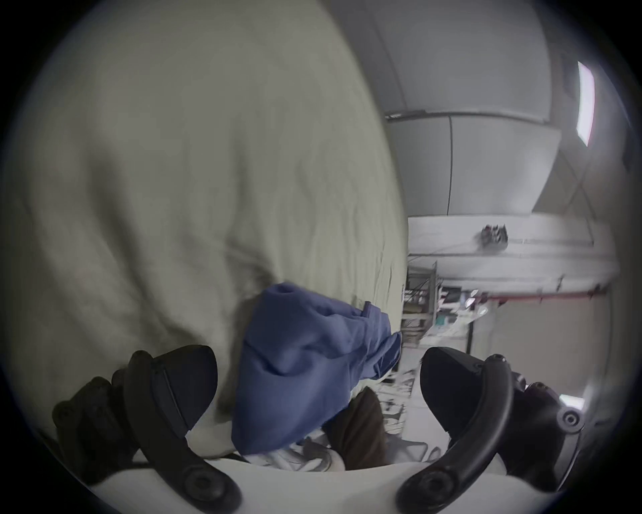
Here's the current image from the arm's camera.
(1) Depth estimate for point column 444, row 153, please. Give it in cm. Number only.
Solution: 112.4
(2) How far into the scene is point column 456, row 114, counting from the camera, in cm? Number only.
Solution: 81.4
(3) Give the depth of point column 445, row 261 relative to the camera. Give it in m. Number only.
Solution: 2.185
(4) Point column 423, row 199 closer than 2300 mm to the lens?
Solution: Yes
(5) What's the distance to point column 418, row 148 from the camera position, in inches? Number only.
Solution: 46.1
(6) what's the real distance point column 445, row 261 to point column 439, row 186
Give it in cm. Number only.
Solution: 117.5
